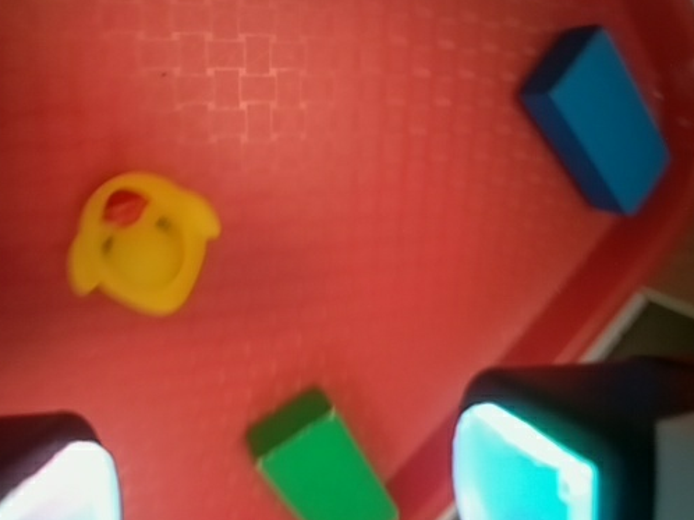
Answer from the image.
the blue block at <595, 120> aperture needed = 34mm
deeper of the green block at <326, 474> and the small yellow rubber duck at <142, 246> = The green block
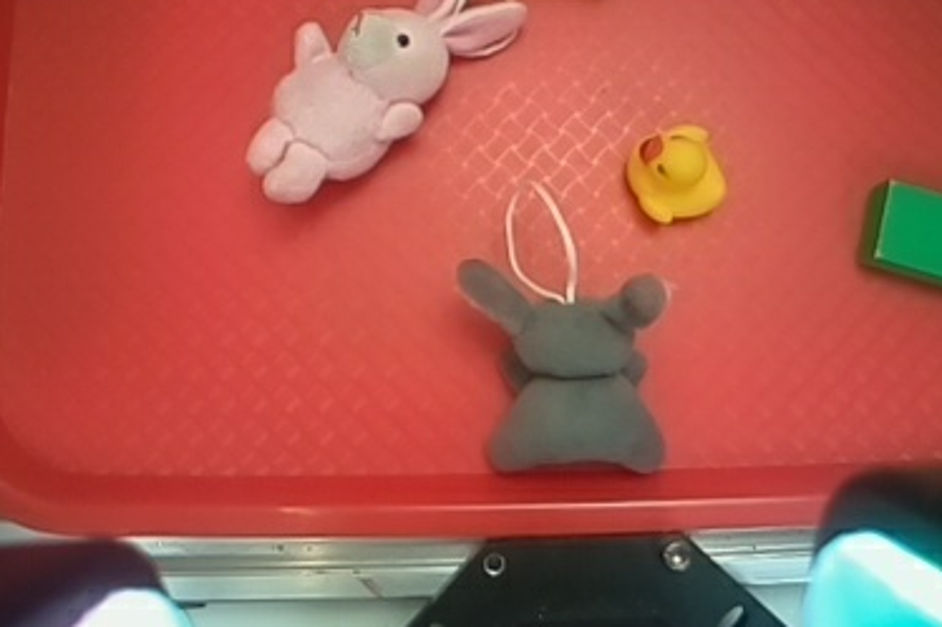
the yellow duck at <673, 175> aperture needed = 29mm
